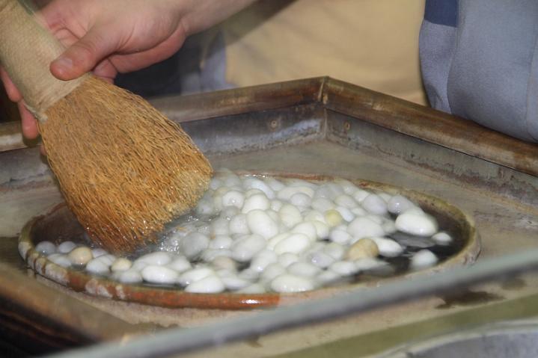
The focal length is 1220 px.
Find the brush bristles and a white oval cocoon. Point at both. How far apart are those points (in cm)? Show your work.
Brush bristles: pixel (120, 164), depth ≈ 92.3 cm
White oval cocoon: pixel (417, 223), depth ≈ 92.8 cm
Difference across the image ≈ 23.0 cm
Depth difference = 92.8 - 92.3 = 0.5 cm
Distance = √(difference across the image² + depth difference²) = √(23.0² + 0.5²) = 23.0 cm
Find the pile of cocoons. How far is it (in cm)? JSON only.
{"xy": [275, 238], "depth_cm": 90.2}
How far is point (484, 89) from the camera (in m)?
1.04
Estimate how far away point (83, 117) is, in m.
0.93
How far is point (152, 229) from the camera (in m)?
0.92
